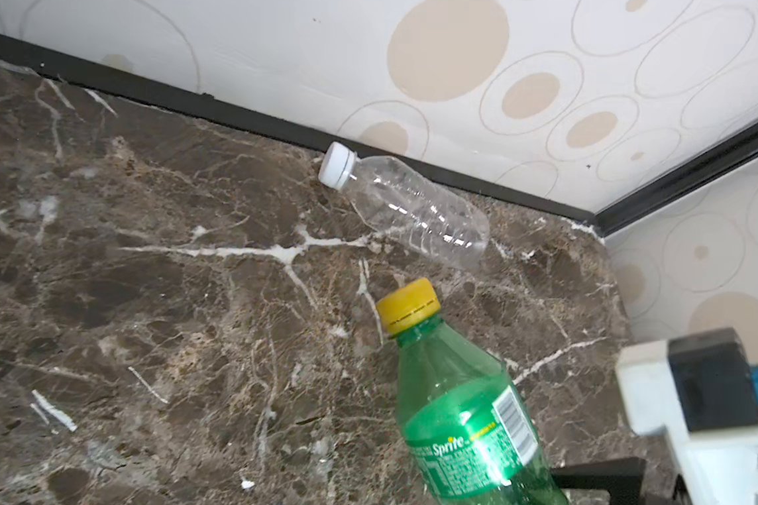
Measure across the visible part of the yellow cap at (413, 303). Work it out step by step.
True size ≈ 2.9 cm
Edges: (381, 320), (435, 293)
Apparent size = √((435 − 381)² + (320 − 293)²) = 60 px
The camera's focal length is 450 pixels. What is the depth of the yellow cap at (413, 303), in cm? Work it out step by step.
Distance from the camera = focal length × true size / apparent size = 450 × 2.9 / 60 = 21.8 cm
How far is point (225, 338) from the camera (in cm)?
28.5
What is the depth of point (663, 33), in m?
0.400
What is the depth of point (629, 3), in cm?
36.4
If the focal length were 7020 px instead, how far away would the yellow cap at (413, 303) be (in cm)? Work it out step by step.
Distance from the camera = focal length × true size / apparent size = 7020 × 2.9 / 60 = 339.3 cm
